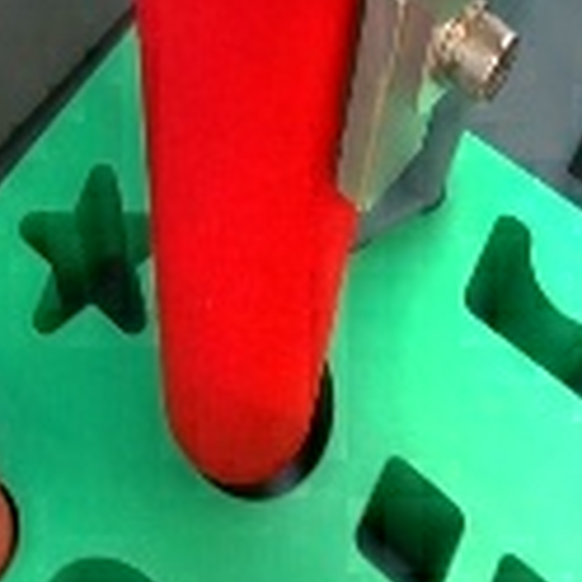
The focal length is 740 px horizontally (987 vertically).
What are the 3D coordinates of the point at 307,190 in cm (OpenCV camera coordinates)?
(0.3, -1.5, 14.2)

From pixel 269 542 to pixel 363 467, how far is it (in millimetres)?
35

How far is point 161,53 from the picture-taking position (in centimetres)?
12.7

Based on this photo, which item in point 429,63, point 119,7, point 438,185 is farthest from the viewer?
point 119,7

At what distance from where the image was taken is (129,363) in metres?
0.242

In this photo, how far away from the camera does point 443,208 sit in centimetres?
27.9

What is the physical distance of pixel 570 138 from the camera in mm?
365

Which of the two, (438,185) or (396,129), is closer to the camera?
(396,129)

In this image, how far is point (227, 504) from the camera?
0.749 ft

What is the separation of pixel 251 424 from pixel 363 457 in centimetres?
4.9

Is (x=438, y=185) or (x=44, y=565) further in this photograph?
(x=438, y=185)

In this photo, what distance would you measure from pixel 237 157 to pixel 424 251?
0.489 ft

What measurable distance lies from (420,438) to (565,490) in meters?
0.046

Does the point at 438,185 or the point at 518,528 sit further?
the point at 438,185

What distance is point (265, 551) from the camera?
22.4 centimetres

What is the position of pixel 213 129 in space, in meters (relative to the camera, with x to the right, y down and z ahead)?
(-0.014, -0.022, 0.131)

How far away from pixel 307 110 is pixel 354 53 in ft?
0.036

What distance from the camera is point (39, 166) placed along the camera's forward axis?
0.267 meters

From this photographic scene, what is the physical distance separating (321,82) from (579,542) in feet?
0.532

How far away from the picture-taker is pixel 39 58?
1.076 feet

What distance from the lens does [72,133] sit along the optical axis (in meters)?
0.274

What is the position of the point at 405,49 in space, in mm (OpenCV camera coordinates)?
(17, -27, 111)

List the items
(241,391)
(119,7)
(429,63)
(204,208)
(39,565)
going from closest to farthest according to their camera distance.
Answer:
(429,63) → (204,208) → (241,391) → (39,565) → (119,7)
